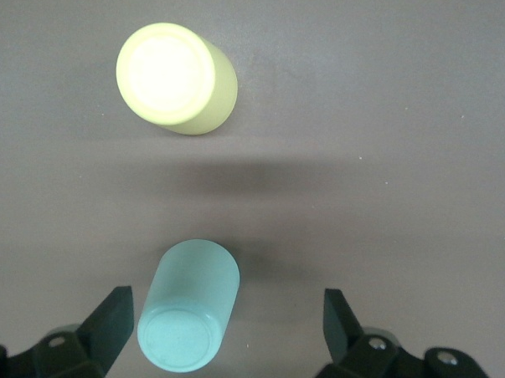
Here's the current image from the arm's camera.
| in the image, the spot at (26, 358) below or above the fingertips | below |
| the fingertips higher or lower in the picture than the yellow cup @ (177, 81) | lower |
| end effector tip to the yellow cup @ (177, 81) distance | 4.7 in |
